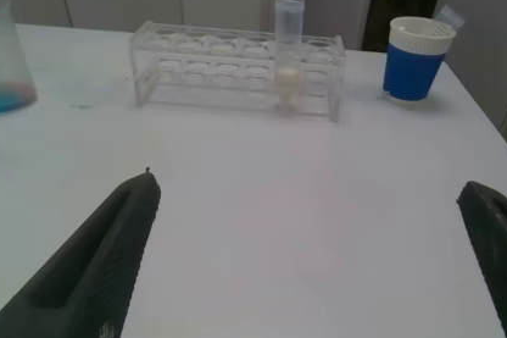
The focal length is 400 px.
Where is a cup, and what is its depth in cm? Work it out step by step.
Position in the image: (421, 34)
Edges: (414, 101), (424, 18)
Size in pixels = sqrt((424 - 414)^2 + (101 - 18)^2) = 84 px
Real size: about 10.2 cm
Distance = focal length * real size / size in pixels = 400 * 10.2 / 84 = 48.6 cm
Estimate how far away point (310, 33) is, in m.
1.250
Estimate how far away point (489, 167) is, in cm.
41.3
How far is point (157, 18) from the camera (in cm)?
132.2
